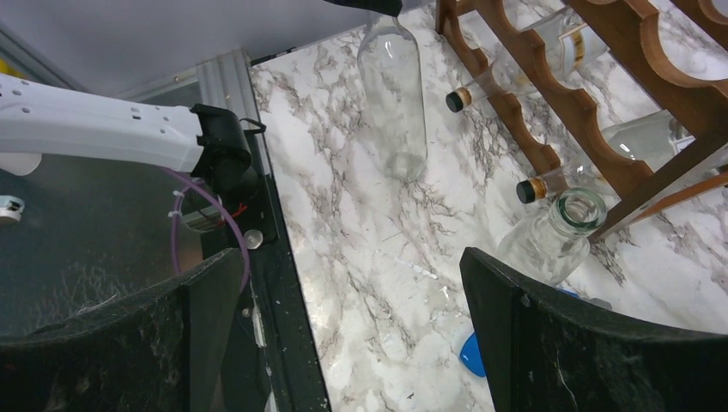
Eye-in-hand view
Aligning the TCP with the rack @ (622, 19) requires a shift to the right.
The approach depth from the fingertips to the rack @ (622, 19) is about 215 millimeters.
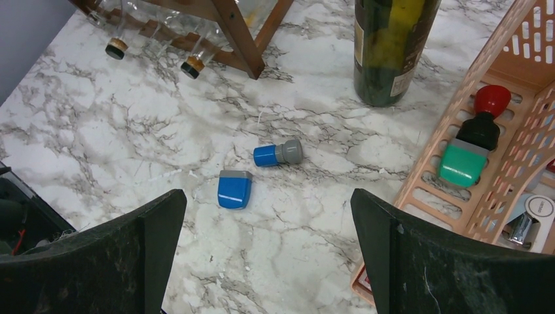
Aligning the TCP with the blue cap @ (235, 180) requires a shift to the left.
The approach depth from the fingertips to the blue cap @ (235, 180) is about 147 millimeters.
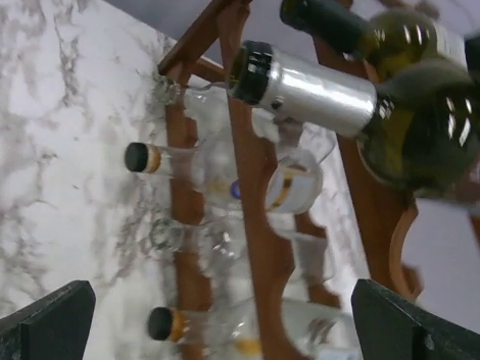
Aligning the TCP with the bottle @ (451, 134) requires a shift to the right.
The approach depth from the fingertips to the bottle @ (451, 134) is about 99 millimeters.
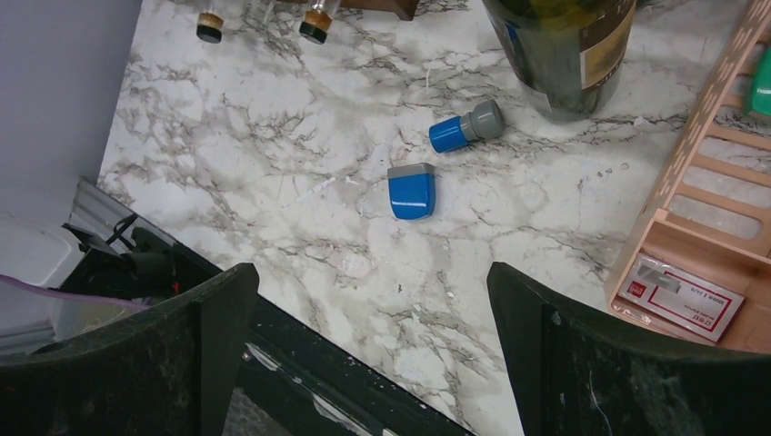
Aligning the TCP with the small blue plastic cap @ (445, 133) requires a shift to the right.
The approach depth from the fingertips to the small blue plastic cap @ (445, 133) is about 211 millimeters.
